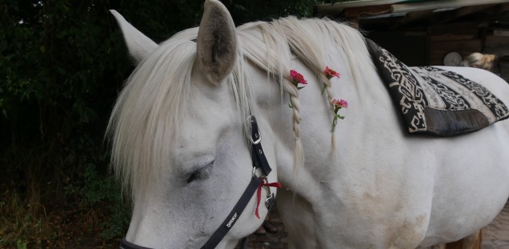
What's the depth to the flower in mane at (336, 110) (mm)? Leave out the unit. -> 1127
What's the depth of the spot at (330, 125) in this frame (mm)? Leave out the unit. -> 1160
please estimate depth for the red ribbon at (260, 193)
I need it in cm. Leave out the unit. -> 107
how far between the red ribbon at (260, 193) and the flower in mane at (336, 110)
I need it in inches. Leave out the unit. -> 10
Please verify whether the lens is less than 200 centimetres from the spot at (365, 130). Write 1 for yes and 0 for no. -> 1
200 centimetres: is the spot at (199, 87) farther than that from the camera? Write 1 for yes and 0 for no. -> 0
